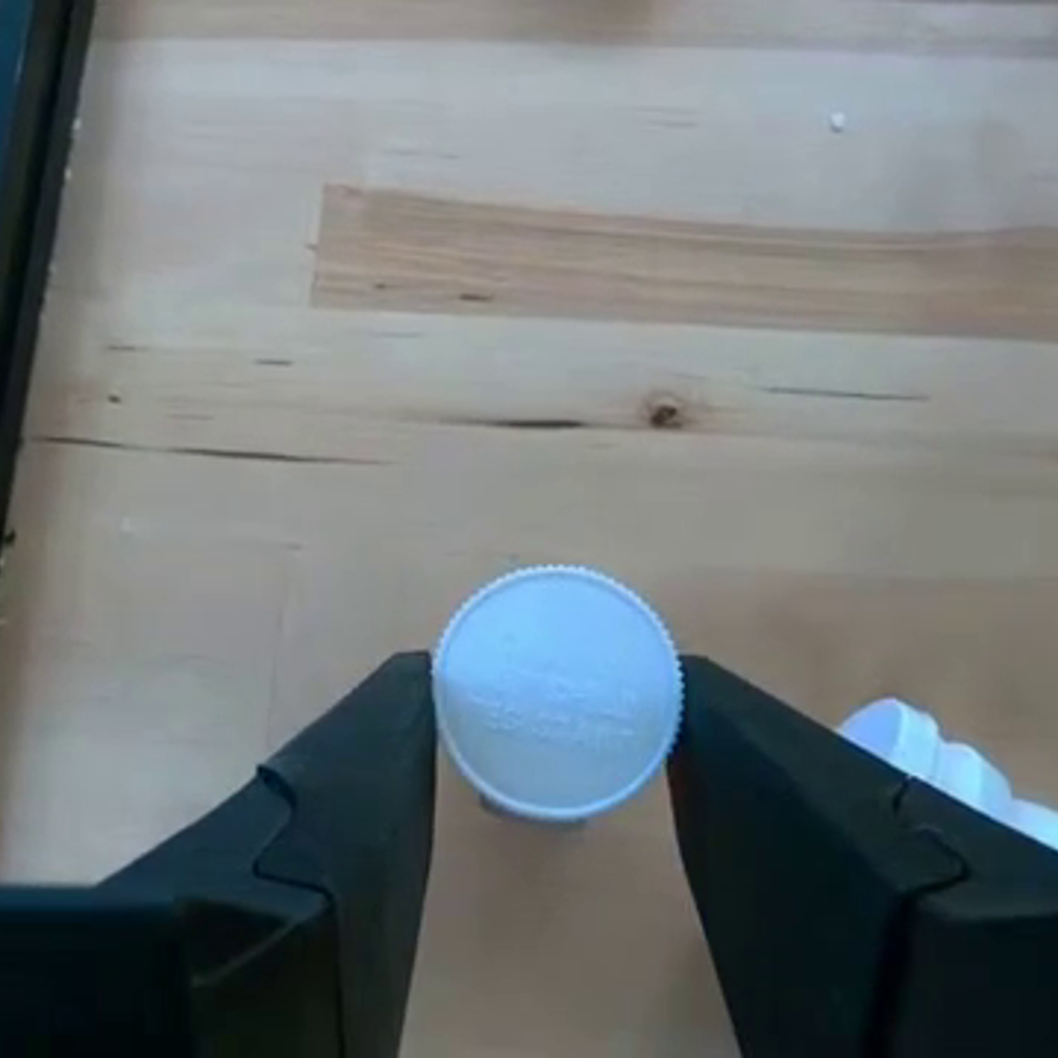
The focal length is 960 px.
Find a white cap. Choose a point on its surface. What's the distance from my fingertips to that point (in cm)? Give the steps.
Where the fingertips would meet: pixel (567, 703), depth ≈ 11.0 cm
White cap: pixel (553, 656), depth ≈ 10.1 cm
Ahead = object depth - fingertip depth = 10.1 - 11.0 = -0.9 cm
Right of the fingertips ≈ -0.2 cm
Down from the fingertips ≈ -0.6 cm
Straight-line distance = sqrt(ahead^2 + right^2 + down^2) = sqrt((-0.9)^2 + (-0.2)^2 + (-0.6)^2) = 1.1 cm
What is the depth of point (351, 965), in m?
0.063
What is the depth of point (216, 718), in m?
0.160
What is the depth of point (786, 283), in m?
0.171
